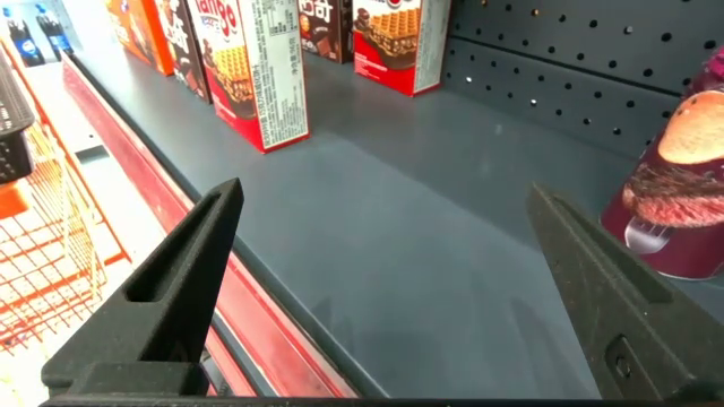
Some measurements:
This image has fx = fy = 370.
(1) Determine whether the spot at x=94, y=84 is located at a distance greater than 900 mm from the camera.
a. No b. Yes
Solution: a. No
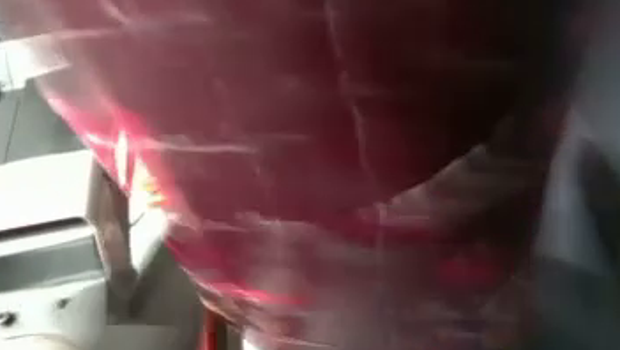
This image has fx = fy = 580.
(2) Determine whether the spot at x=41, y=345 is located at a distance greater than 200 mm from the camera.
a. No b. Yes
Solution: b. Yes
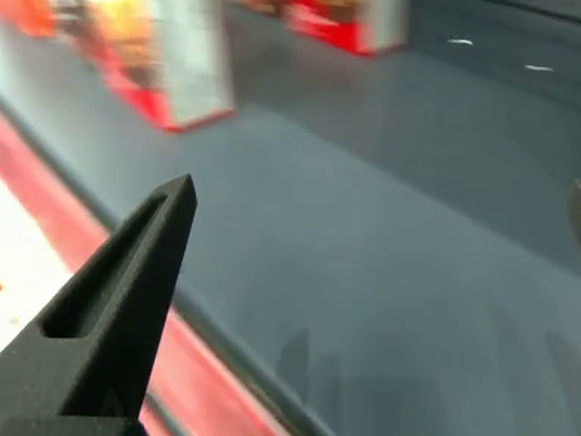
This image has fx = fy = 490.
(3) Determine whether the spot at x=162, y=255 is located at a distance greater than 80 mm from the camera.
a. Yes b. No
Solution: a. Yes
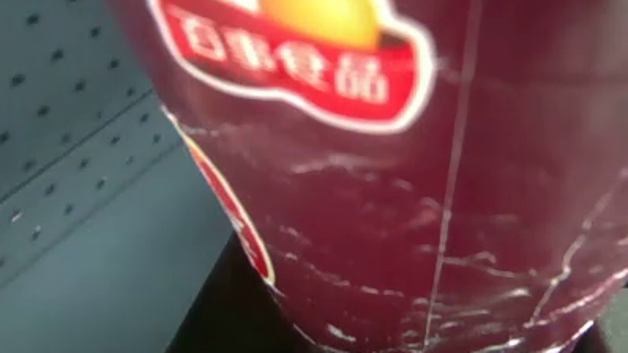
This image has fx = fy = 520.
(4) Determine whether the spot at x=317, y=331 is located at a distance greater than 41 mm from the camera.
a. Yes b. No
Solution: a. Yes
